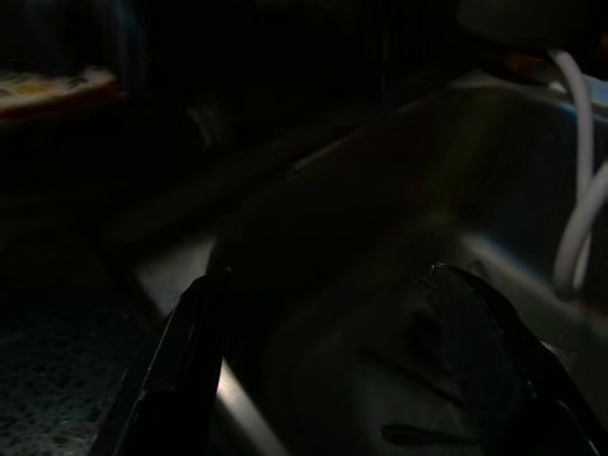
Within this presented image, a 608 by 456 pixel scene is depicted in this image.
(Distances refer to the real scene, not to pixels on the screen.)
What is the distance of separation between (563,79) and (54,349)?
1.378 feet

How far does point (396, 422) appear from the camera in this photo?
317mm

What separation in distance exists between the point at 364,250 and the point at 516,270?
0.174 m

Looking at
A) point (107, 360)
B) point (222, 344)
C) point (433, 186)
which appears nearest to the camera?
point (222, 344)

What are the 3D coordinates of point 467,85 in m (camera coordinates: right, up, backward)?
(0.147, 0.119, -0.346)

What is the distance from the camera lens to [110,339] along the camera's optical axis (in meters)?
0.167

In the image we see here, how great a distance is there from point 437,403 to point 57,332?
11.65 inches

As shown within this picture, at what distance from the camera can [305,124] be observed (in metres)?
0.278

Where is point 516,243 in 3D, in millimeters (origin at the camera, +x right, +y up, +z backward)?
(229, -28, -414)

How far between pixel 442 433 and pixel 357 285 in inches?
5.81

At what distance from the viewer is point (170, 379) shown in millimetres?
64

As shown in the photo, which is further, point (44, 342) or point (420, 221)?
point (420, 221)

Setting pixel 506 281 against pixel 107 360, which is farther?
pixel 506 281

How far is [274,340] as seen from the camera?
354 millimetres

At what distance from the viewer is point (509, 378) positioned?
2.78 inches

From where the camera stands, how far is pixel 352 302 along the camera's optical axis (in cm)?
38.4

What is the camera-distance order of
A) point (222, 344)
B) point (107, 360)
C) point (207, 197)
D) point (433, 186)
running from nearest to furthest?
1. point (222, 344)
2. point (107, 360)
3. point (207, 197)
4. point (433, 186)

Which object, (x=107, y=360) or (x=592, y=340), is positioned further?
(x=592, y=340)

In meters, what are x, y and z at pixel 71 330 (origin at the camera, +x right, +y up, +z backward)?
(-0.099, -0.048, -0.163)

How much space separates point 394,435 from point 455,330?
0.871ft

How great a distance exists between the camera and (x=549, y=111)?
13.52 inches

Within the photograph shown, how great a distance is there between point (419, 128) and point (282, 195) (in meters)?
0.145

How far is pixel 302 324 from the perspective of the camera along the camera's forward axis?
36.5 centimetres
